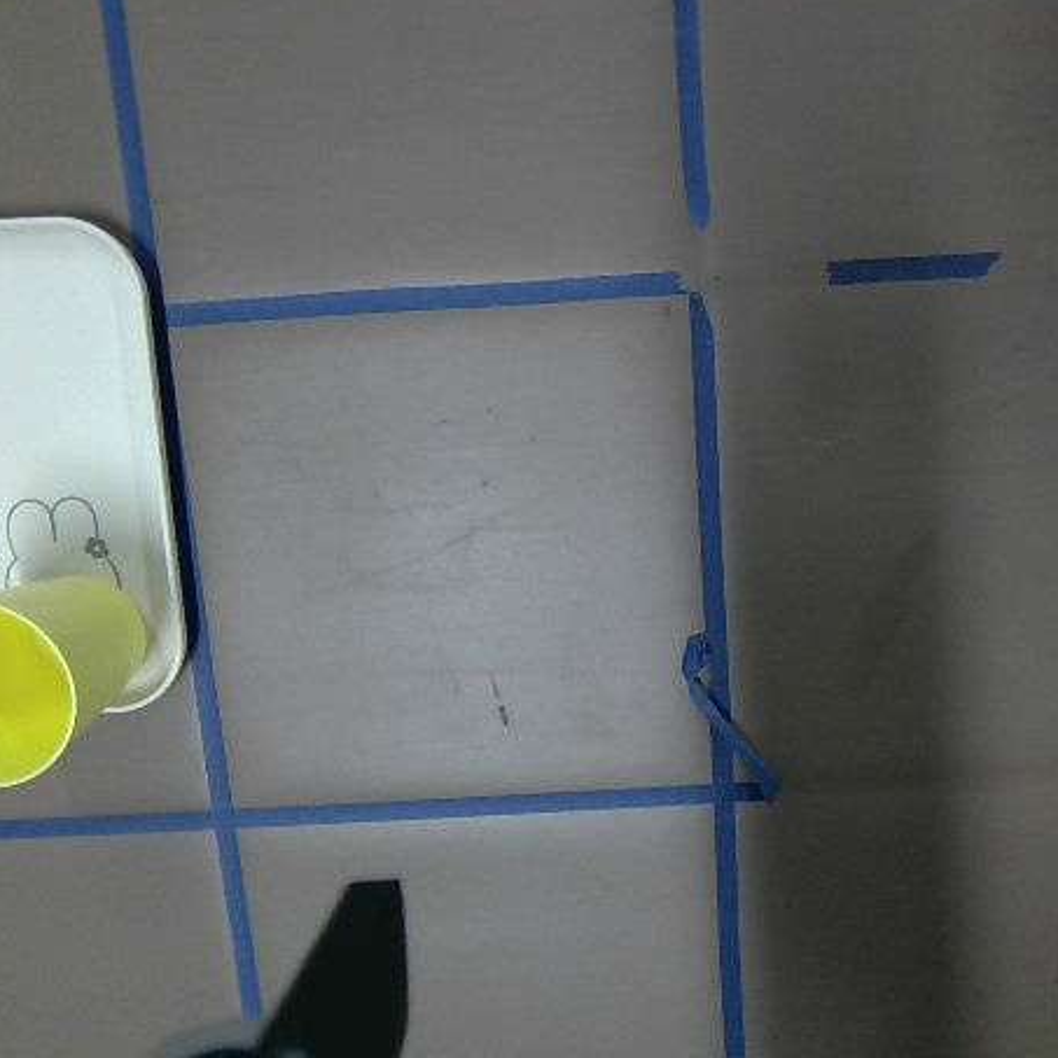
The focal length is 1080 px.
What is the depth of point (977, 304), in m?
0.472
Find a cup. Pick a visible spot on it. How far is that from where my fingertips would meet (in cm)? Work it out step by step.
Where the fingertips would meet: at (740, 890), depth ≈ 16.0 cm
Cup: at (15, 666), depth ≈ 47.8 cm
Ahead = object depth − fingertip depth = 47.8 − 16.0 = 31.8 cm
Right of the fingertips ≈ -29.9 cm
Down from the fingertips ≈ 1.7 cm
Straight-line distance = √(ahead² + right² + down²) = √(31.8² + (-29.9)² + 1.7²) = 43.7 cm
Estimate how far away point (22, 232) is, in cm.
46.7
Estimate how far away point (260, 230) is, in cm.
47.0
